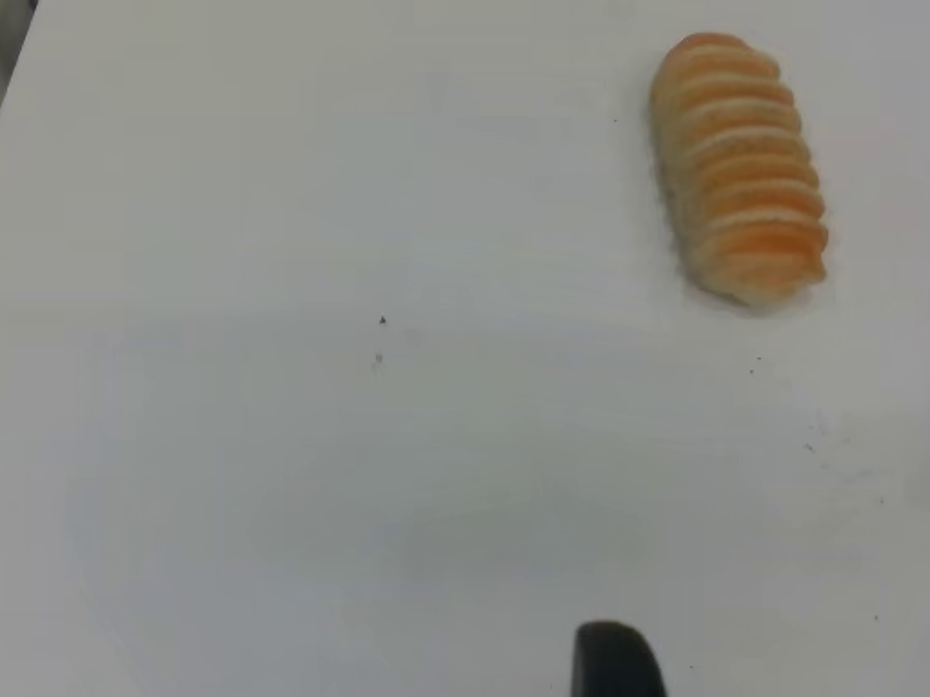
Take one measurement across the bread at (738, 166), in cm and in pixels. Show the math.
Actual size ≈ 6.5 cm
Opposite edges: (663, 188), (806, 148)
Apparent size = sqrt((806 - 663)^2 + (188 - 148)^2) = 148 px
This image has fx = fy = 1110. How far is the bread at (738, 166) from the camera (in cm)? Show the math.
Distance = focal length * actual size / apparent size = 1110 * 6.5 / 148 = 48.8 cm
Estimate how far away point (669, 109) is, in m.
0.527
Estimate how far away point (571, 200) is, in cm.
53.6
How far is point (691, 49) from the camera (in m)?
0.532
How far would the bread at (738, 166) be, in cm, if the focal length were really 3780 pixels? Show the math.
Distance = focal length * actual size / apparent size = 3780 * 6.5 / 148 = 166.0 cm
